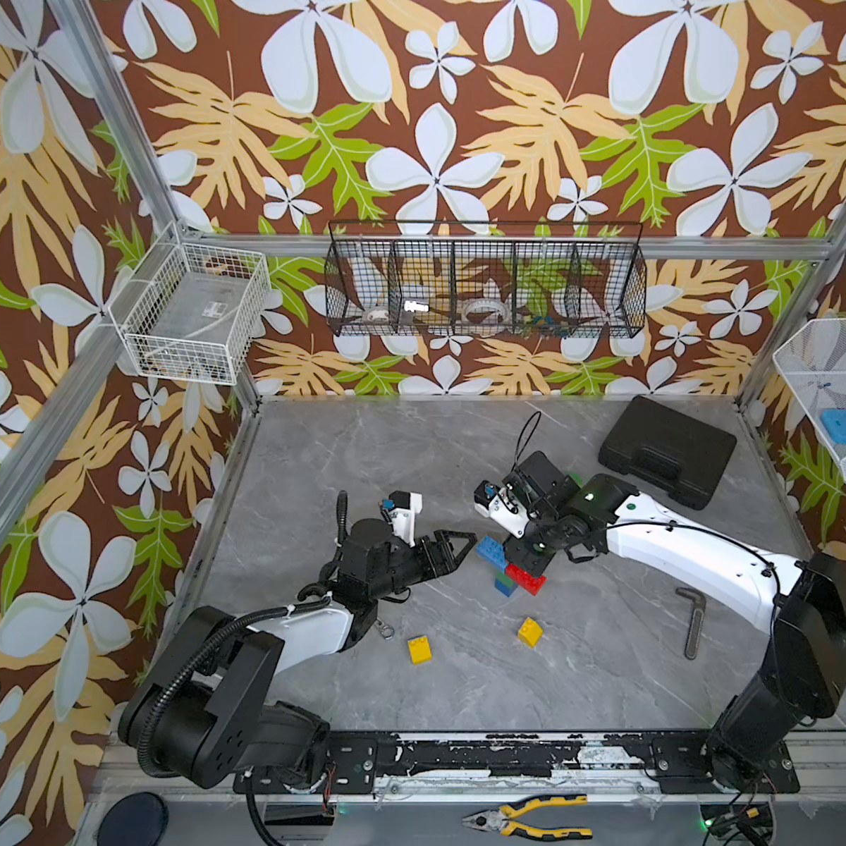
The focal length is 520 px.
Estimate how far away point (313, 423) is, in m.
1.19
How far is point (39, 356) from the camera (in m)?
0.65
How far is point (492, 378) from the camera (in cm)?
123.6
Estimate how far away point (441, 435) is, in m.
1.17
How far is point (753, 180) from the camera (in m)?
0.88
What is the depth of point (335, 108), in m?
0.79
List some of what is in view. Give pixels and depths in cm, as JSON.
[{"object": "yellow square brick", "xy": [420, 648], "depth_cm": 84.6}, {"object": "yellow square brick", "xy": [531, 632], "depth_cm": 86.8}, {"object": "black wire basket", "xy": [586, 280], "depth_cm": 99.0}, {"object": "black plastic tool case", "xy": [651, 437], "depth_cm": 110.4}]
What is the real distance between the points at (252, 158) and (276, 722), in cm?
83.9
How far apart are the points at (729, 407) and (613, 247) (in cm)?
54.2
